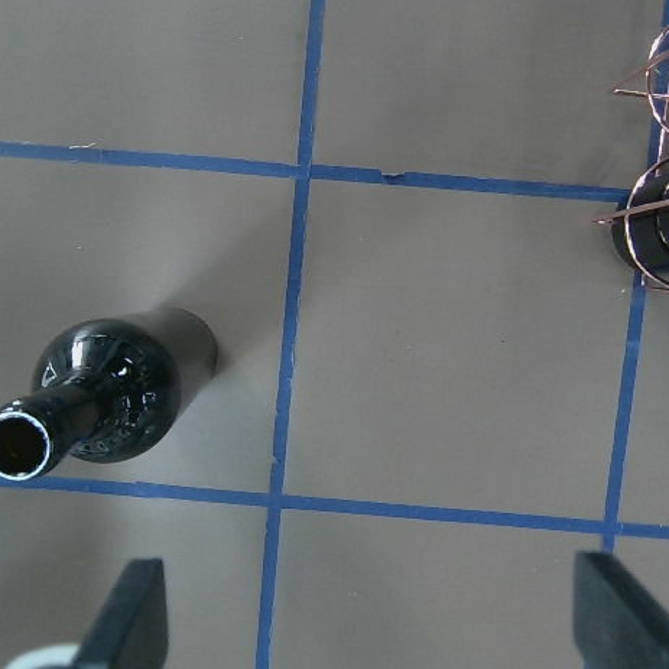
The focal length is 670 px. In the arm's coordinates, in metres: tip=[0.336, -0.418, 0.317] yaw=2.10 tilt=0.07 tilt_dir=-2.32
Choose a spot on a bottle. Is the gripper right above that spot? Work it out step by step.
Bottle: at (114, 379)
Spot straight below the gripper: (342, 390)
Offset right in the image ~ -0.107 m
Offset up in the image ~ 0.030 m
Image right, in the arm's axes = (cos(yaw), sin(yaw)) = (cos(2.10), sin(2.10)) = (-0.505, 0.863)
Image up, in the arm's axes = (-sin(yaw), cos(yaw)) = (-0.863, -0.505)
Move = offset right * image right + offset up * image up = -0.107 * (-0.505, 0.863) + 0.030 * (-0.863, -0.505) = (0.028, -0.107) m
New position = tip + move = (0.336, -0.418) + (0.028, -0.107) = (0.364, -0.525) m
Distance to move = sqrt(0.028**2 + (-0.107)**2) = 0.111 m
Lined up (within 0.02 m)? 0.111 >= 0.02, so no
